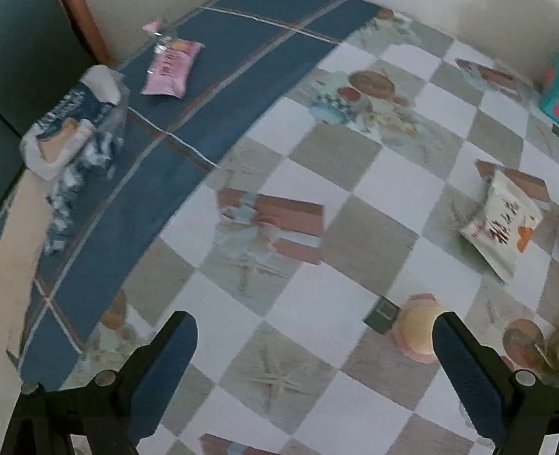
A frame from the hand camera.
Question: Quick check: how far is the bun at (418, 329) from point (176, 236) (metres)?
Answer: roughly 0.206 m

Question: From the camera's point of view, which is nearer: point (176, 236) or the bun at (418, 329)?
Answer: the bun at (418, 329)

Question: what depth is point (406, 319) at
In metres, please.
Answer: roughly 0.202 m

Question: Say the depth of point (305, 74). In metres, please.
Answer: roughly 0.306 m

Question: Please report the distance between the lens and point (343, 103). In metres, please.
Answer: roughly 0.284 m

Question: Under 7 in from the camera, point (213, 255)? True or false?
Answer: false

